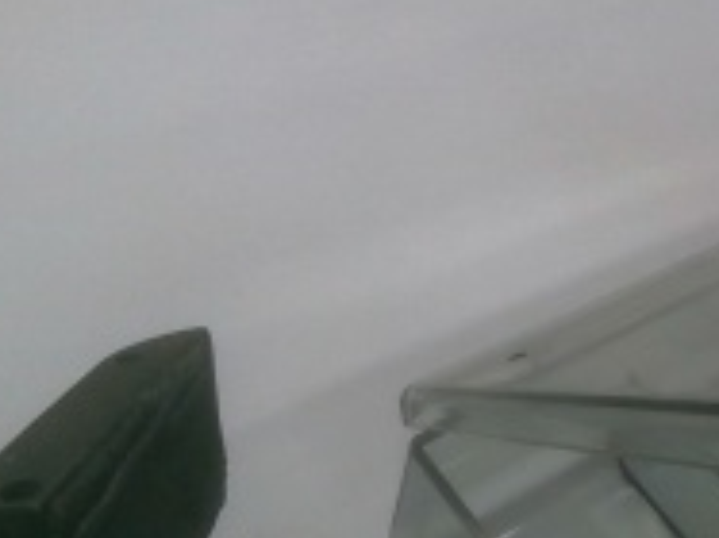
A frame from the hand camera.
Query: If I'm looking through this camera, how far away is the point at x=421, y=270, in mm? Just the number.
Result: 226
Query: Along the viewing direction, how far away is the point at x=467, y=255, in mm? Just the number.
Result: 232
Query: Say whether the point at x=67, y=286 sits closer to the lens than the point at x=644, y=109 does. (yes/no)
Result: Yes
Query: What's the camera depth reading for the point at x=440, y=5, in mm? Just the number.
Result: 327
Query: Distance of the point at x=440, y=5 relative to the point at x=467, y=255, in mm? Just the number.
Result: 136
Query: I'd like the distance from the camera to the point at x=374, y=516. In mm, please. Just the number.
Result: 173
